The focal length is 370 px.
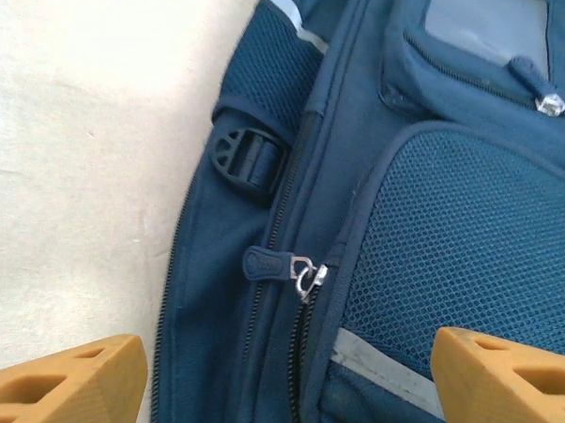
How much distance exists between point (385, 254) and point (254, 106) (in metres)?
0.092

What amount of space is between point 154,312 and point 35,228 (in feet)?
0.236

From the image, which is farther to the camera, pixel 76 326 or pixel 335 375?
pixel 76 326

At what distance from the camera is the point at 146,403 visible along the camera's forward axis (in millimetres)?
170

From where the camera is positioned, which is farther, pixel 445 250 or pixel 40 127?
pixel 40 127

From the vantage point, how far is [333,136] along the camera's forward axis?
157 mm

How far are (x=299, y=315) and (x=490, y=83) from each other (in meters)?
0.148

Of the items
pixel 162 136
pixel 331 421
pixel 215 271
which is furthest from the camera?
pixel 162 136

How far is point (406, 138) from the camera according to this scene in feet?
0.470

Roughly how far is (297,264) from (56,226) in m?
0.128

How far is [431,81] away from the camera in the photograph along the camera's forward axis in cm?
16.5

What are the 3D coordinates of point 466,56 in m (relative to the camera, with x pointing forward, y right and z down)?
(0.185, 0.094, -0.079)

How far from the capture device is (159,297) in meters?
0.185

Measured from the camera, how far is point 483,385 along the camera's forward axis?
2.76 inches

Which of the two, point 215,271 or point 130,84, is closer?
point 215,271

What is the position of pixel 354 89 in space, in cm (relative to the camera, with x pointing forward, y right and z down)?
(16.5, 3.3, -5.5)

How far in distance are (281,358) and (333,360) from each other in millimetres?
22

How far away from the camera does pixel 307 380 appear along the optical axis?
116 millimetres

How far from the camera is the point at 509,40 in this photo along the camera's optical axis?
0.209 meters

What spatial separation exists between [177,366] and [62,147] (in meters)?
0.131

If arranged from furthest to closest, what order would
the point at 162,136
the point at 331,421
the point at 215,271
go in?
1. the point at 162,136
2. the point at 215,271
3. the point at 331,421

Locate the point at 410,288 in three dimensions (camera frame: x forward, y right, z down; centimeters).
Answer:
(12.3, 4.3, 2.6)

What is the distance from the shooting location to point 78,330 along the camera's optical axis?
0.563 ft
